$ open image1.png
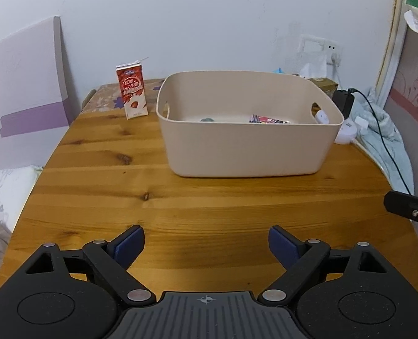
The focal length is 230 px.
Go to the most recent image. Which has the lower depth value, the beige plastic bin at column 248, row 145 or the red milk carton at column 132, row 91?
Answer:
Pretty sure it's the beige plastic bin.
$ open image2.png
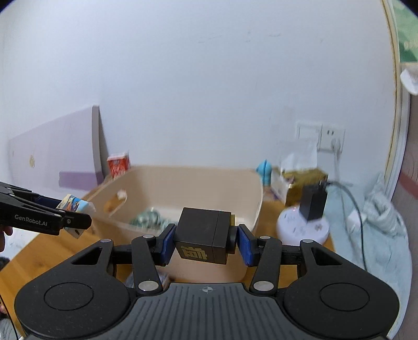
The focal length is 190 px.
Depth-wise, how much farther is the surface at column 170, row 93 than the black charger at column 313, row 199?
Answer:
About 29.6 centimeters.
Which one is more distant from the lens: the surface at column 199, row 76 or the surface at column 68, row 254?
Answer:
Probably the surface at column 199, row 76.
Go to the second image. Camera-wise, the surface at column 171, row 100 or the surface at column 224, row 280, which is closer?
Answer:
The surface at column 224, row 280 is nearer the lens.
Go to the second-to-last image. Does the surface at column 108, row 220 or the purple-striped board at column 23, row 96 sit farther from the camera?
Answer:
Farther: the purple-striped board at column 23, row 96
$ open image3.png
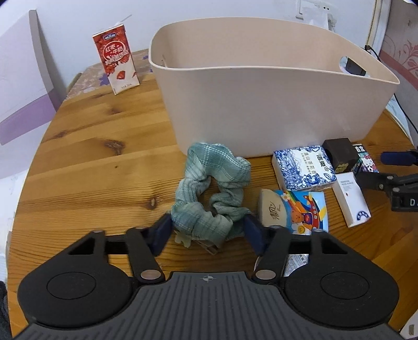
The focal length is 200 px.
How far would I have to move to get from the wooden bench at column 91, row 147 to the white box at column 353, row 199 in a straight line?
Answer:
Approximately 33.7 centimeters.
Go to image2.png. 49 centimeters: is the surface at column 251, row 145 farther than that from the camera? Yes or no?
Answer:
yes
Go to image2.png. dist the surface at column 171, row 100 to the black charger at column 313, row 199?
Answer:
Estimated: 54.7 centimeters.
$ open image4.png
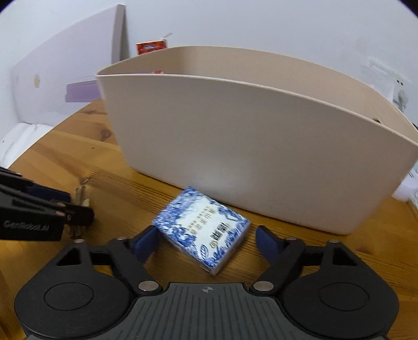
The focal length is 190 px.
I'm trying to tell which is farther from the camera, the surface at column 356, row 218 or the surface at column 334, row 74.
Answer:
the surface at column 334, row 74
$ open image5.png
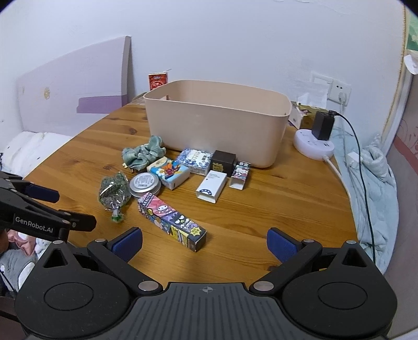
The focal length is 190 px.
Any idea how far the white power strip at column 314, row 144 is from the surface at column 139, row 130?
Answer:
Looks like 44.7 centimeters.
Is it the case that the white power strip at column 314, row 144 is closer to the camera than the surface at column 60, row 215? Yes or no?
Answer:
no
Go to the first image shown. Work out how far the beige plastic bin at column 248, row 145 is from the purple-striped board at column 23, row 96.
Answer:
About 77.4 centimeters.
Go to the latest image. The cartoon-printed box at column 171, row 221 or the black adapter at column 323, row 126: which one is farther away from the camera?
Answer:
The black adapter is further away.
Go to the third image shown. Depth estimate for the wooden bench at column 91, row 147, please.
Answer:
24.5 centimeters from the camera.
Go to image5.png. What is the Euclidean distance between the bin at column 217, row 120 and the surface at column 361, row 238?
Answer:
Best guess: 48.8 centimeters.
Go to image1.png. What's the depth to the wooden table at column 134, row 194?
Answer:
Looks like 35.0 centimeters.
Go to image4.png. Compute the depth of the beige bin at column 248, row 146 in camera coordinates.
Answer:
That's 11.4 centimeters.
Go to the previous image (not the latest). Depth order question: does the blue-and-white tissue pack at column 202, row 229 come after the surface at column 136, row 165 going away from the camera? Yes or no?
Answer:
no
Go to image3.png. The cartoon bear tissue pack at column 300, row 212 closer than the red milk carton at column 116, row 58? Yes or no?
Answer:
yes
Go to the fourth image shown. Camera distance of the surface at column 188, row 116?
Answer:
Depth: 11.5 centimeters.
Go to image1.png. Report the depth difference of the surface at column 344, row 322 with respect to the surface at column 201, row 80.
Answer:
-39.5 centimeters, approximately.
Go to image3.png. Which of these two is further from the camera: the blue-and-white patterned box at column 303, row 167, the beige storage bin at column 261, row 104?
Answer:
The blue-and-white patterned box, it's more distant.
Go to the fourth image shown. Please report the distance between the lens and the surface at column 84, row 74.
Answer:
Around 57.4 centimeters.
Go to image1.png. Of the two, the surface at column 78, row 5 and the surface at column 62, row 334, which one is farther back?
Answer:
That's the surface at column 78, row 5.
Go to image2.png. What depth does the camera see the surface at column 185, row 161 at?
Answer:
It's roughly 72.0 centimeters from the lens.
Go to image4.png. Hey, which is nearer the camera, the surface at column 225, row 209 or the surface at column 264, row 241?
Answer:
The surface at column 264, row 241 is closer to the camera.
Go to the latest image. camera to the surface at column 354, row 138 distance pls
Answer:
Depth: 60.8 centimeters.
